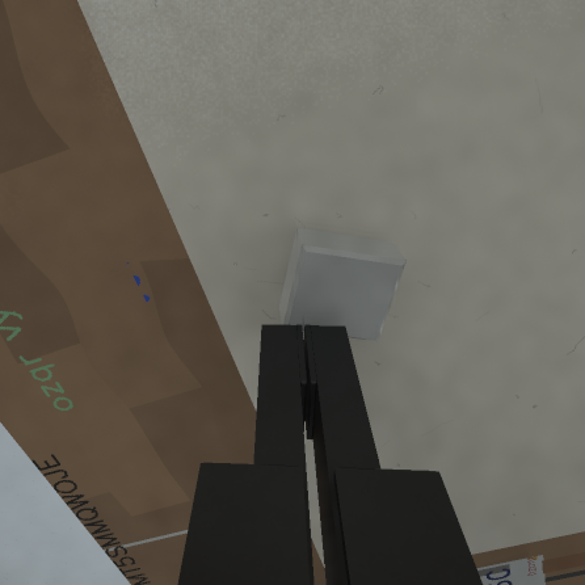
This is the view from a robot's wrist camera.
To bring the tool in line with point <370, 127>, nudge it right.
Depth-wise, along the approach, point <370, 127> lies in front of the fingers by 2.0 centimeters.
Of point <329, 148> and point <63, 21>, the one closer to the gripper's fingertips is point <329, 148>.
